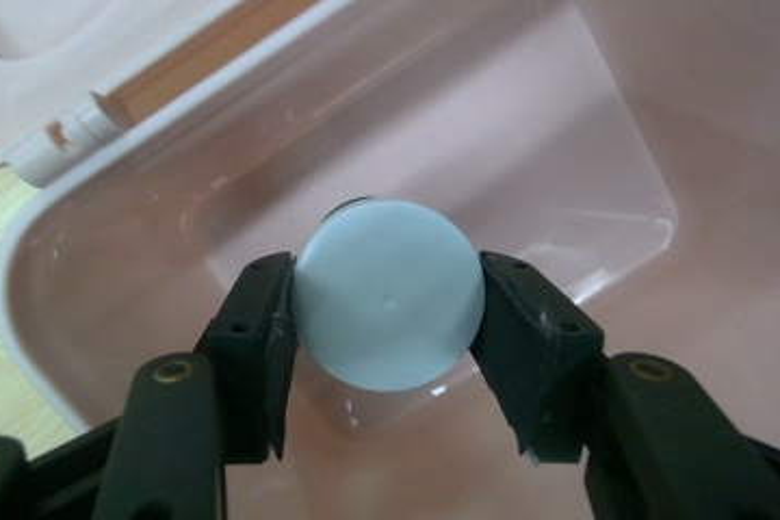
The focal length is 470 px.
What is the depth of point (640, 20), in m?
0.193
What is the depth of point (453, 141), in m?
0.215
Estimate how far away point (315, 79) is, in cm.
20.3
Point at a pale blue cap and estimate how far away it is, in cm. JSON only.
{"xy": [391, 293], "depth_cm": 9.5}
